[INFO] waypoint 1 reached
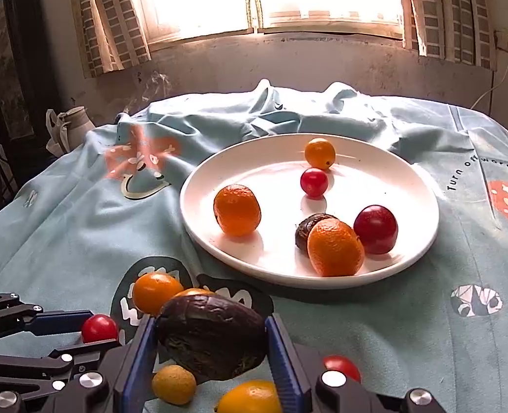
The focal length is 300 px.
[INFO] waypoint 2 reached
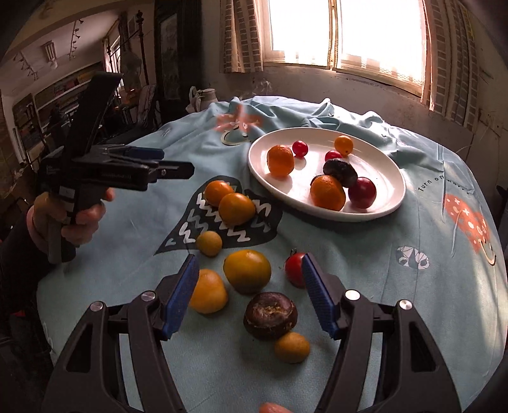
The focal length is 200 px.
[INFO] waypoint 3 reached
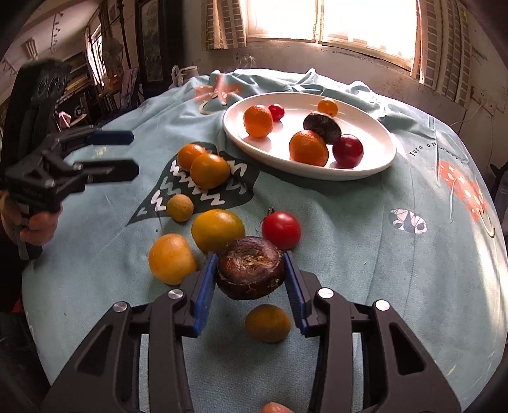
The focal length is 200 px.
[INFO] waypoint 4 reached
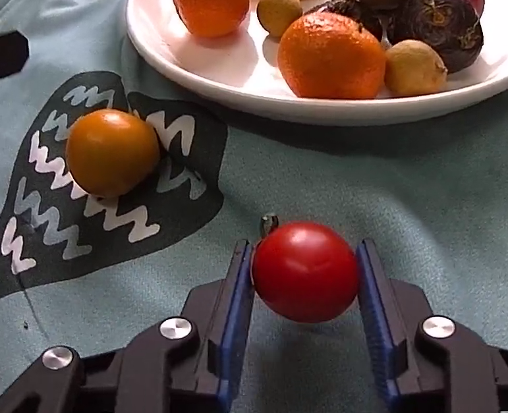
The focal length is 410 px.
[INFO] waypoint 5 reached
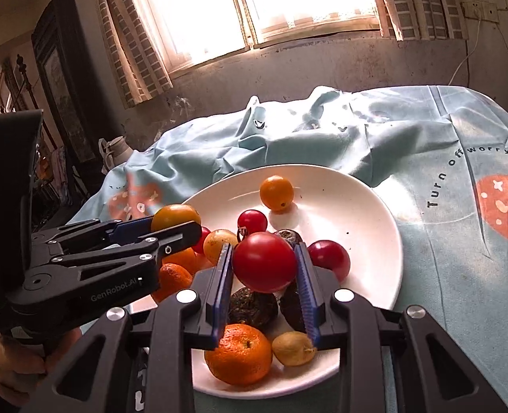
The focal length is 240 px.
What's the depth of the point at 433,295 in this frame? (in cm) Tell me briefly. Maybe 13.6 cm.
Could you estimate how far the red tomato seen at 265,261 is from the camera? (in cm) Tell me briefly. About 10.9 cm.
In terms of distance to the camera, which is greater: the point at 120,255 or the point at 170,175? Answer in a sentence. The point at 170,175 lies farther out.
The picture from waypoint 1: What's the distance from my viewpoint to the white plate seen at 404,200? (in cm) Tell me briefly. Roughly 29.4 cm from the viewpoint.
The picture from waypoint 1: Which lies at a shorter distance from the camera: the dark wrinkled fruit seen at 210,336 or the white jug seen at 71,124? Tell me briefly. The dark wrinkled fruit, it seems.
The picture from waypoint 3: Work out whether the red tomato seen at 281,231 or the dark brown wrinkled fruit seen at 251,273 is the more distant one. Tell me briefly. The red tomato.
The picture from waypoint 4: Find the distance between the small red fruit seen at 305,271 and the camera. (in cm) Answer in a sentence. It's 10.8 cm away.
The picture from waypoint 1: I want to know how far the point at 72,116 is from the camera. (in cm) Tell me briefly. Maybe 92.4 cm.
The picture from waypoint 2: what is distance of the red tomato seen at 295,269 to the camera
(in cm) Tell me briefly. 16.1 cm.
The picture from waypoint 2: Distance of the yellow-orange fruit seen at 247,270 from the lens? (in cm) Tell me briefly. Around 15.1 cm.
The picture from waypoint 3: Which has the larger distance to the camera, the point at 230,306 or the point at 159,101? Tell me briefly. The point at 159,101.
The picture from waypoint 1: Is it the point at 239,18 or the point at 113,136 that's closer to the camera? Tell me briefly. The point at 113,136.
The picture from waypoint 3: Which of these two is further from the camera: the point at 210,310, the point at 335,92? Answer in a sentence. The point at 335,92 is farther.
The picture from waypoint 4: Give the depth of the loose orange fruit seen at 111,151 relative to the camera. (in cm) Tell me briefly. 15.7 cm.
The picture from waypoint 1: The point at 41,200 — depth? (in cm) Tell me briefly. Approximately 35.7 cm.
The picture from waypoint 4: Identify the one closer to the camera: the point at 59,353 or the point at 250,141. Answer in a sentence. The point at 59,353 is nearer.
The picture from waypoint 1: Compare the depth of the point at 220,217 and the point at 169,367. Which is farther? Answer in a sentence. My answer is the point at 220,217.
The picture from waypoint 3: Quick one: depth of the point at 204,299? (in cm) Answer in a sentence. The depth is 8.1 cm.
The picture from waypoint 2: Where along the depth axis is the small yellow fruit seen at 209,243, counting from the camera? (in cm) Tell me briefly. Approximately 19.2 cm.
